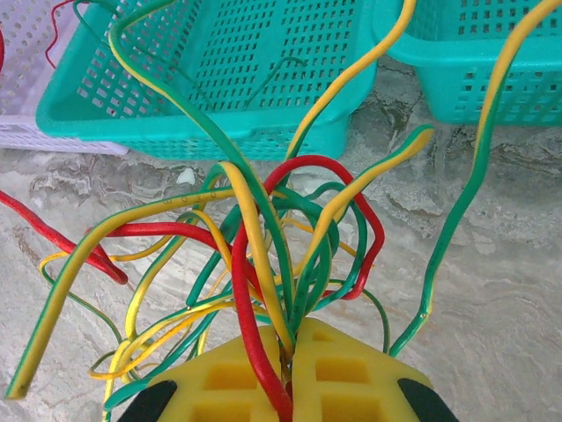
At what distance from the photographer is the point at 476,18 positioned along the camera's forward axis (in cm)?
29.0

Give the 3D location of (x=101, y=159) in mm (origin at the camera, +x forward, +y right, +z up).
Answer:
(387, -202, 58)

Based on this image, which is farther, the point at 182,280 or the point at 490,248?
the point at 182,280

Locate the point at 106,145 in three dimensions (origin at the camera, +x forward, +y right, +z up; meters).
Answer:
(0.349, -0.178, 0.066)

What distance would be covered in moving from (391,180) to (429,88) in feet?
0.24

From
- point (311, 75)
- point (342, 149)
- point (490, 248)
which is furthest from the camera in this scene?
point (311, 75)

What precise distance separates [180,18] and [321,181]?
0.853 feet

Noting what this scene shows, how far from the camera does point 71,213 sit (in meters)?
0.37

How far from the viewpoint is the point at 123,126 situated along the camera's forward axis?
0.23m

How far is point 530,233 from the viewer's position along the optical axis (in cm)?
21.7

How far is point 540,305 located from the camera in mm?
201

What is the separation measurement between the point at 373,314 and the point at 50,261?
12.42 inches

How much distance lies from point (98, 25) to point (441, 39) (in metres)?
0.30

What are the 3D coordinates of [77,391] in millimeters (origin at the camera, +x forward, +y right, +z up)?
(284, -169, -151)

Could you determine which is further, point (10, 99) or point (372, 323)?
point (10, 99)

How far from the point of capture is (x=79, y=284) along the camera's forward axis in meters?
0.33

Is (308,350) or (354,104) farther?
(354,104)

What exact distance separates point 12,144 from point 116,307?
274 millimetres

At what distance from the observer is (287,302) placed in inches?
3.29

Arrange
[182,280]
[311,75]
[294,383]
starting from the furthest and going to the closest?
[311,75] → [182,280] → [294,383]

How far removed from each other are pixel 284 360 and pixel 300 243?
195mm

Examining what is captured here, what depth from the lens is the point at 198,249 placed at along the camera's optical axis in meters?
0.30

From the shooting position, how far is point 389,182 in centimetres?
26.2
